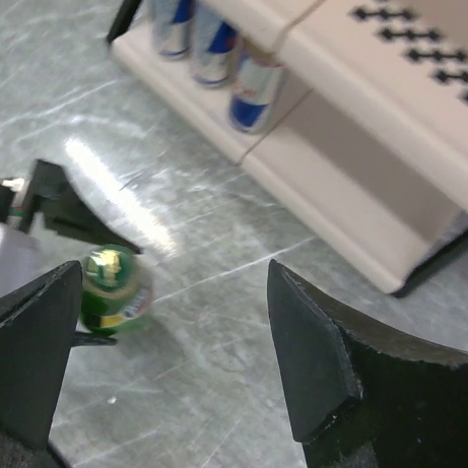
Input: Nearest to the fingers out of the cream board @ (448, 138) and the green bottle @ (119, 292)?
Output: green bottle
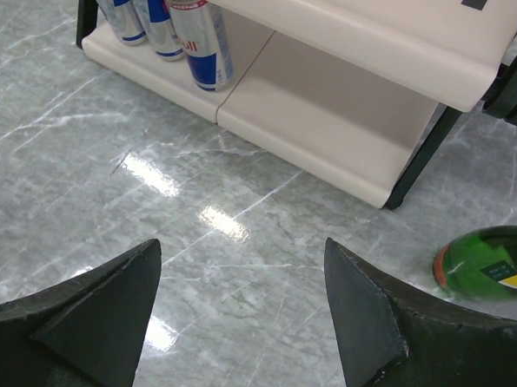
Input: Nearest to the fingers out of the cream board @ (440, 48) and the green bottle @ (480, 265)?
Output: cream board
